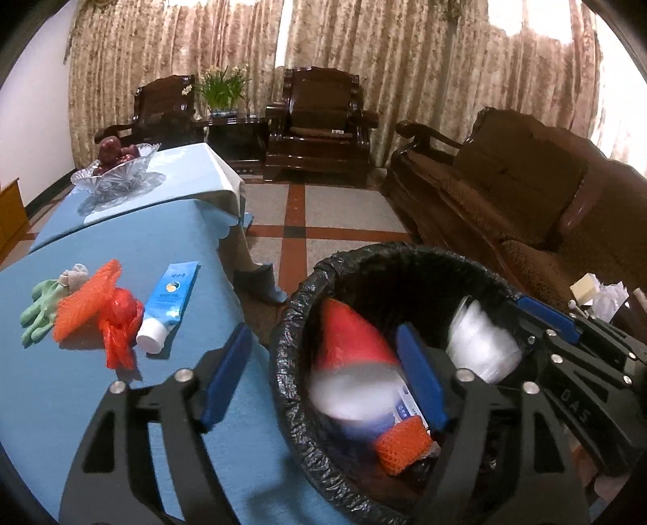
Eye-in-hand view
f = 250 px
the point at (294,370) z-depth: 17 centimeters.
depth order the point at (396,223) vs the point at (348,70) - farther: The point at (348,70).
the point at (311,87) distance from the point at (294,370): 244 centimeters.
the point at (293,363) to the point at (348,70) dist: 267 centimeters.
